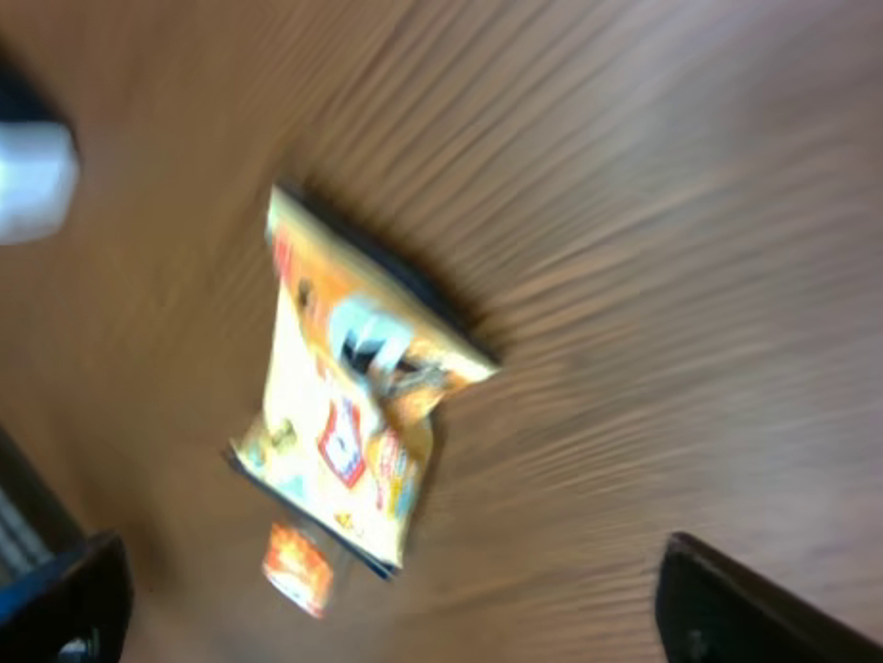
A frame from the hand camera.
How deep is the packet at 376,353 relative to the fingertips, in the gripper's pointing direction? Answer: Around 224 millimetres to go.
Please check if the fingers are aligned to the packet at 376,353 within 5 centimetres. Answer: no
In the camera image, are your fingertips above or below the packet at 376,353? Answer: In the camera image, the fingertips are below the packet at 376,353.
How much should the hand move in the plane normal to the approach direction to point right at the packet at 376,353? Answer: It's 8 millimetres left and 70 millimetres down in the gripper's frame.
